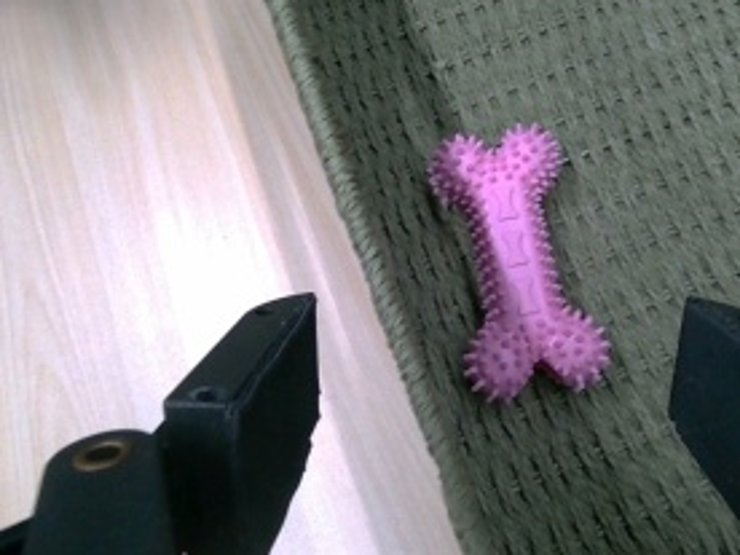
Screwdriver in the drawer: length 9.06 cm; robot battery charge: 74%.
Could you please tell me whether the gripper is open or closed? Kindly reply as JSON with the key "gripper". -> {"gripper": "open"}
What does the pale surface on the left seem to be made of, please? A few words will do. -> Wood or wood-look laminate
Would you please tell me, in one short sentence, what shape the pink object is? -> The pink object is shaped like a bone.
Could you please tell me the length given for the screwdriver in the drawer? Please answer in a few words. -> 9.06 cm
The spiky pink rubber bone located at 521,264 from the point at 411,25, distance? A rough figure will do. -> About 0.15 metres, straight-line.
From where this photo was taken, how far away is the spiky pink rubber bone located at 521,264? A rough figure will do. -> Somewhere near 0.23 metres.
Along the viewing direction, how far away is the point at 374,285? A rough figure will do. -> It's roughly 0.15 metres from the lens.
